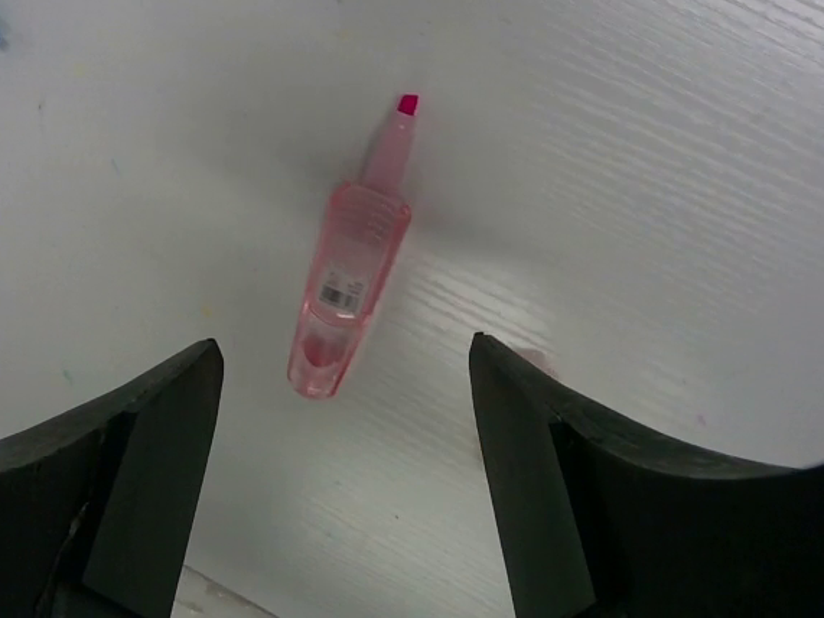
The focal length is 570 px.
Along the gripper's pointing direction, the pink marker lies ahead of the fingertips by 5 cm.
